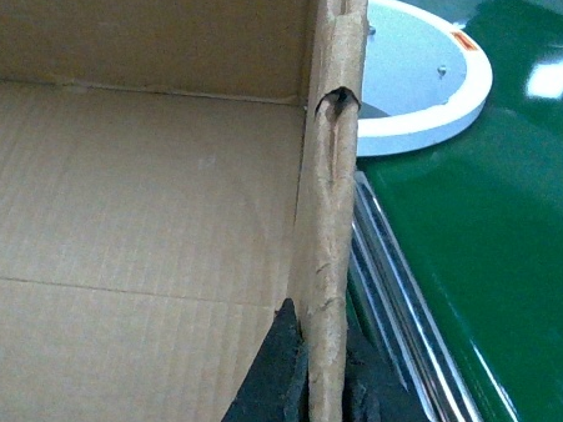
[INFO] which farther the spot at (532,189) vs the spot at (538,311): The spot at (532,189)
[INFO] the spot at (509,155) camera distance: 72.2 centimetres
[INFO] the spot at (269,137) z-depth: 31.2 centimetres
[INFO] camera depth of the spot at (288,222): 28.5 centimetres
